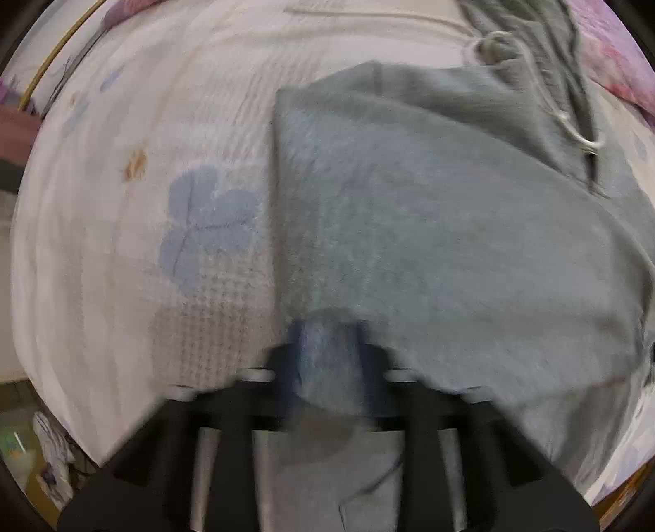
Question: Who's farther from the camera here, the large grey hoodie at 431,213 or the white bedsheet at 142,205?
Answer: The white bedsheet

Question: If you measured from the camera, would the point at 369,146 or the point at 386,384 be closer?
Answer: The point at 386,384

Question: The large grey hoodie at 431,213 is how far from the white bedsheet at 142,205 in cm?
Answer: Approximately 21.1 cm

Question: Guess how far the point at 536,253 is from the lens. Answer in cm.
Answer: Approximately 12.3 cm

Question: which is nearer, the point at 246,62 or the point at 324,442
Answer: The point at 324,442

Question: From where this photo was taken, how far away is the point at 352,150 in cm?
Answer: Approximately 13.5 cm

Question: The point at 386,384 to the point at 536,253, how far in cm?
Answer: Approximately 13.7 cm

